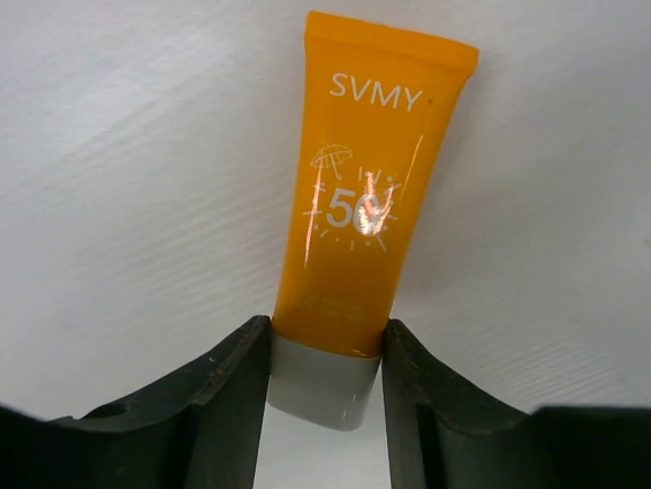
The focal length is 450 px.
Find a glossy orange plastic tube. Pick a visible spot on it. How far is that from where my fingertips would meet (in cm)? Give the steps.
Where the fingertips would meet: pixel (324, 327), depth ~ 14.9 cm
Glossy orange plastic tube: pixel (385, 84), depth ~ 11.7 cm
Forward = object depth - fingertip depth = 11.7 - 14.9 = -3.2 cm
Right of the fingertips ~ 1.7 cm
Down from the fingertips ~ -6.6 cm
Straight-line distance = sqrt(forward**2 + right**2 + down**2) = sqrt((-3.2)**2 + 1.7**2 + (-6.6)**2) = 7.5 cm
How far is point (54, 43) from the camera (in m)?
0.127
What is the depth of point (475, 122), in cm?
13.3
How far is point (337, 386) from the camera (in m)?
0.142
